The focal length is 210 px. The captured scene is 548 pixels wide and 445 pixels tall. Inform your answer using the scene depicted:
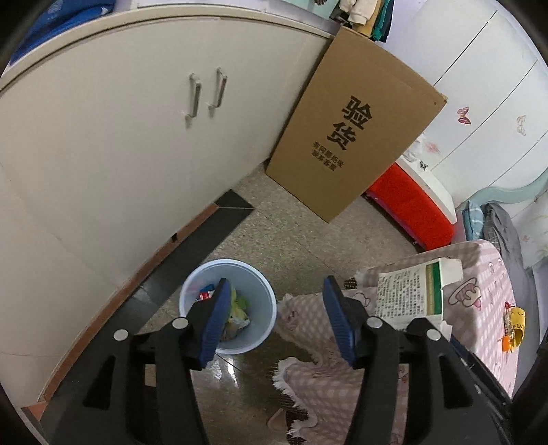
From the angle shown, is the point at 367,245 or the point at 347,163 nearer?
the point at 347,163

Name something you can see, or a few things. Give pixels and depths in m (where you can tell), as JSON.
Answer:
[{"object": "bin", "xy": [263, 308], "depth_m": 0.564}, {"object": "small red-and-white packet", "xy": [205, 295]}, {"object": "yellow-orange snack wrapper", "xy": [513, 326]}, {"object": "opened white-and-green printed carton", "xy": [414, 291]}]

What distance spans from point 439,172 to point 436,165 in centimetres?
5.4

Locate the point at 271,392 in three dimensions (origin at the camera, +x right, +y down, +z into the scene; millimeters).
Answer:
(-16, 612, 613)

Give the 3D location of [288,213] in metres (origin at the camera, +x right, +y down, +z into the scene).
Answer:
(0.063, -0.074, 1.019)

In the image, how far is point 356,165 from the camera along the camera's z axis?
78.9 cm

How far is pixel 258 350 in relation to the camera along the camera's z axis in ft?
2.224

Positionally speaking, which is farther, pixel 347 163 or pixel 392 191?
pixel 392 191

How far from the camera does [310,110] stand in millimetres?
727

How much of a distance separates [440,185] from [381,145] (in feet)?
2.898

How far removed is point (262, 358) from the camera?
0.669 metres

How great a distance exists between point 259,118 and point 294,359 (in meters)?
0.705

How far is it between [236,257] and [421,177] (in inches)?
43.70

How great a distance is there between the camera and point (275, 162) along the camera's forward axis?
1.005 meters

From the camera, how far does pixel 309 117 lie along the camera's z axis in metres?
0.751

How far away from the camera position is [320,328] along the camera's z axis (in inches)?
15.98

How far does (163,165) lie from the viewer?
41.1 centimetres

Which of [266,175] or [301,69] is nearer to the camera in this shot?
[301,69]
